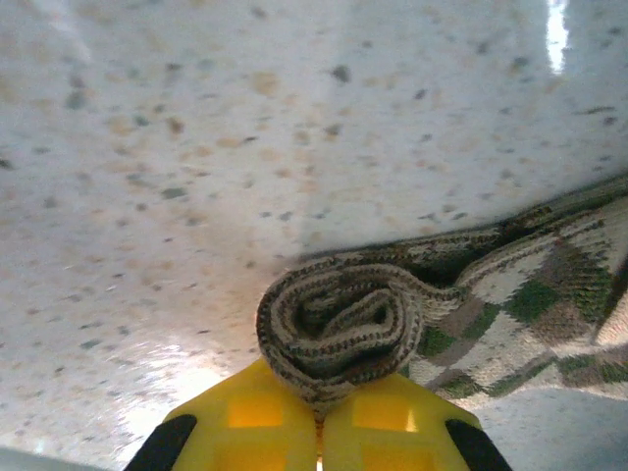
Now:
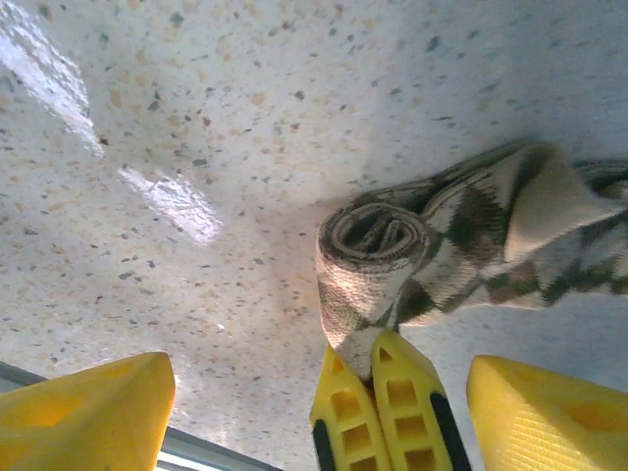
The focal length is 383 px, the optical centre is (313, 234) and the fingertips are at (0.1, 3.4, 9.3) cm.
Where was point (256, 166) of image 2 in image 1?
[266, 196]
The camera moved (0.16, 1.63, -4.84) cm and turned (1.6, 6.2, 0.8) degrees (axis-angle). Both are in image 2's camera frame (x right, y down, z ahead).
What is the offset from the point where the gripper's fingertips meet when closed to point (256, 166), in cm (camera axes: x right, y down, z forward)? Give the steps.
Match in image 1: (266, 196)
Lens distortion: small
Corrected for the turn = (266, 196) rotated by (-1.6, -6.2, -0.8) degrees = (223, 207)
Shift in y = 207 - 166 = 41 px
Pixels from centre = 207 - 234 = -27 px
Depth = (focal length · move down - pixels from centre · move ahead) / shift = (383 · 1.63 - (-27) · (-4.84)) / 41 = (624.29 - 130.68) / 41 = 493.61 / 41 = 12.0 cm
Right of the camera = (x - centre x) · depth / focal length = (256 - 313) · 12.0 / 383 = -1.8 cm
Down from the camera = (y - centre y) · depth / focal length = (166 - 234) · 12.0 / 383 = -2.1 cm
Offset = (right, down, depth) - fingertips = (-1.8, -2.1, 12.0) - (0.1, 3.4, 9.3) = (-1.9, -5.5, 2.7) cm
Would the fingertips close on that exact spot? no
